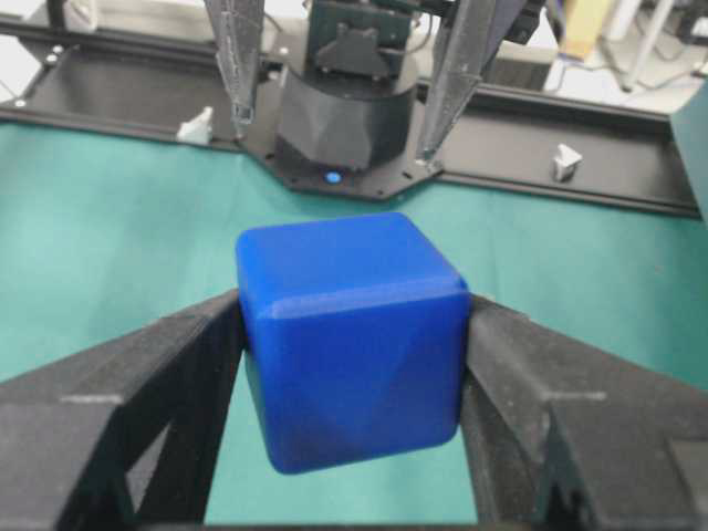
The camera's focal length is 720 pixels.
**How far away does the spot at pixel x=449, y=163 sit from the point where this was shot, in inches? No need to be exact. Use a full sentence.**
In camera coordinates, the spot at pixel x=449, y=163 has a depth of 27 inches.

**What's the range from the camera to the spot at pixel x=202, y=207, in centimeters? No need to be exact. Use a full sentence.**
The spot at pixel x=202, y=207 has a depth from the camera of 61 centimeters.

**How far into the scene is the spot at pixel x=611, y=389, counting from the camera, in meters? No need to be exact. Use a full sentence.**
The depth of the spot at pixel x=611, y=389 is 0.09 meters.

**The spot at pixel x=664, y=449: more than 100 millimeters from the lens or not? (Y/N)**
N

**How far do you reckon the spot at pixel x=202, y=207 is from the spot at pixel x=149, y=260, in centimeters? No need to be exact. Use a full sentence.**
The estimated distance from the spot at pixel x=149, y=260 to the spot at pixel x=202, y=207 is 7 centimeters.

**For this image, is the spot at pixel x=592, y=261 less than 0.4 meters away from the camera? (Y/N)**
N

